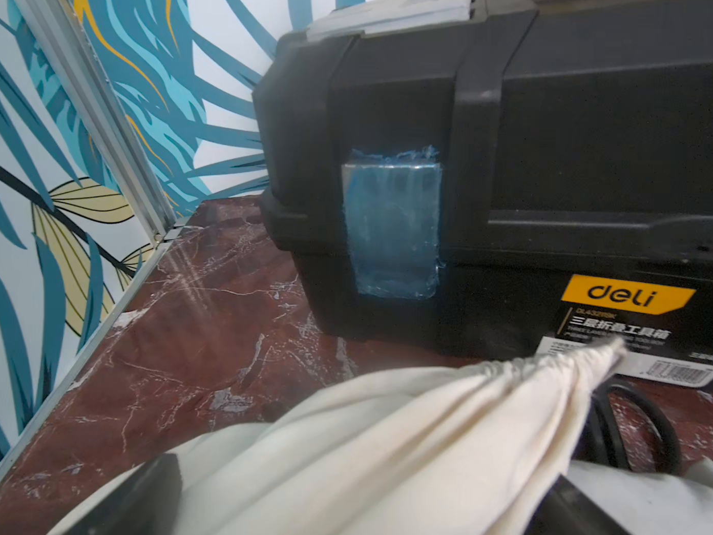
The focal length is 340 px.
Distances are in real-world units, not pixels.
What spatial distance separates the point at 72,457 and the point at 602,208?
1.081 ft

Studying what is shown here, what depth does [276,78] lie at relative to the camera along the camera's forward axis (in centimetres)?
16.5

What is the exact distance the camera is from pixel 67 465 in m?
0.21

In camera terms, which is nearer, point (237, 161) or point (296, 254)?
point (296, 254)

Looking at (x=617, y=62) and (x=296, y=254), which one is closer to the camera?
(x=617, y=62)

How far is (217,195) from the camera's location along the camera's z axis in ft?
1.54

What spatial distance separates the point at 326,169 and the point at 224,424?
0.17 metres

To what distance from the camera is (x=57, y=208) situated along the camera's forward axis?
0.34m

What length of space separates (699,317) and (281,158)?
0.696ft

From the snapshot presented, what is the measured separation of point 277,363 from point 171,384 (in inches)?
3.20

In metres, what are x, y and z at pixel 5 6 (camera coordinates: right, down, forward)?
(-0.329, -0.229, 0.309)

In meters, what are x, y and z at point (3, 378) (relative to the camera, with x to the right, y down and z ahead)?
(-0.304, 0.090, 0.281)

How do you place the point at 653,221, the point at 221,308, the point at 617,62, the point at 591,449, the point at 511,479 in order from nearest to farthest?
1. the point at 511,479
2. the point at 617,62
3. the point at 653,221
4. the point at 591,449
5. the point at 221,308

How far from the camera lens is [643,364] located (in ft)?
0.65

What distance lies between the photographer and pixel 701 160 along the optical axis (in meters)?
0.13

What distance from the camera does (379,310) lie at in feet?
0.73

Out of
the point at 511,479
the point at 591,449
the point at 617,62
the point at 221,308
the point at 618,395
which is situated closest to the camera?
the point at 511,479

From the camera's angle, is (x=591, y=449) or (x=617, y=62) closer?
(x=617, y=62)

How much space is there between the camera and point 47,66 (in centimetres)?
34.6

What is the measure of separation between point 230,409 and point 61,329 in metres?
0.24

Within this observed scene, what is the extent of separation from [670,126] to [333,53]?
0.440ft

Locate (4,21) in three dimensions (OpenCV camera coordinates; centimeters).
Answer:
(-32.9, -21.5, 30.7)

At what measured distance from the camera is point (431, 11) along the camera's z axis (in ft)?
0.54
